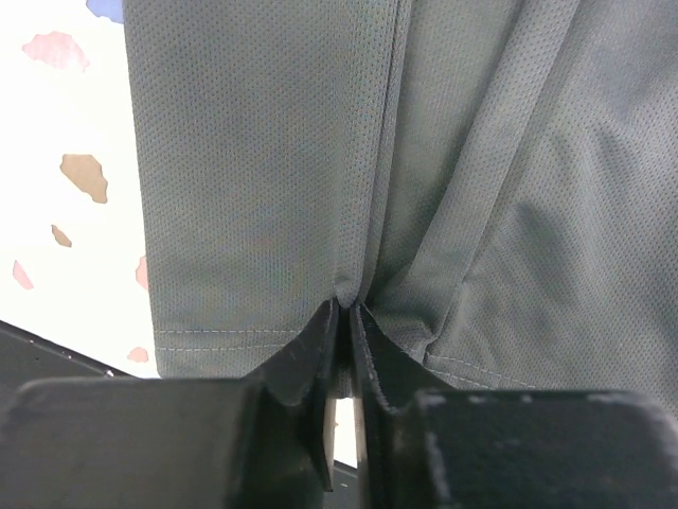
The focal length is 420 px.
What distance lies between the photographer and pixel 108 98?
132mm

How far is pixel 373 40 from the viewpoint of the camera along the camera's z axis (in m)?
0.117

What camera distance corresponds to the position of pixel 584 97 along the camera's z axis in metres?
0.121

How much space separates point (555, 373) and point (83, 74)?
0.632 feet

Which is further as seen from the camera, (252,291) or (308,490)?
(252,291)

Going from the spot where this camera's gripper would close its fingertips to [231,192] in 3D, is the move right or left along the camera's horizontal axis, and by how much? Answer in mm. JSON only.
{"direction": "left", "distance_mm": 38}

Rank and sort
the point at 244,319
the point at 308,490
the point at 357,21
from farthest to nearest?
1. the point at 244,319
2. the point at 357,21
3. the point at 308,490

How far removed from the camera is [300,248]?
150mm

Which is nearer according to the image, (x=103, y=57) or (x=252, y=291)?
(x=103, y=57)

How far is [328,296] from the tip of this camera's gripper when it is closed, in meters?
0.010

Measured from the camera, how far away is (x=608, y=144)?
12.6 cm

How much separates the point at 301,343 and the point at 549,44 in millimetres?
105

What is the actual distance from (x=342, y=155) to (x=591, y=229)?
86 millimetres

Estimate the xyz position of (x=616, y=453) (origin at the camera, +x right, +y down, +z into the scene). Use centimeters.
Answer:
(2.0, 1.4, 3.0)

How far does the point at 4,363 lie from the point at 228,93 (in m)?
0.158

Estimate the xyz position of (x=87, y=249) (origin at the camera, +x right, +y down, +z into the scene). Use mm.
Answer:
(-98, -4, 156)

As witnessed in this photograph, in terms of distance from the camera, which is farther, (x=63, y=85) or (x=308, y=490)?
(x=63, y=85)

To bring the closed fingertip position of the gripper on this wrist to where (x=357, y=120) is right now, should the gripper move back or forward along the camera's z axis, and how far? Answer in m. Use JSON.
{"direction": "back", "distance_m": 0.022}

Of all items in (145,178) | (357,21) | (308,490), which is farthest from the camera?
(145,178)

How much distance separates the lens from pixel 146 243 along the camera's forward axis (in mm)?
149

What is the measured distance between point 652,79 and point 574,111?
0.021 meters

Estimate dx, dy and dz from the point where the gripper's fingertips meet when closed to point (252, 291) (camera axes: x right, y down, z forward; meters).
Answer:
(-0.034, -0.007, 0.007)

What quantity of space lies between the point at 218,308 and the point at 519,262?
113 millimetres

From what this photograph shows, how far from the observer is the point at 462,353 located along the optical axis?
0.525 ft

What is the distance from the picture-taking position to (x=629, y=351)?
0.149 m

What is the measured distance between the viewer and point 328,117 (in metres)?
0.131

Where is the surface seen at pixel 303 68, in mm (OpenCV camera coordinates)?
(-13, -58, 125)
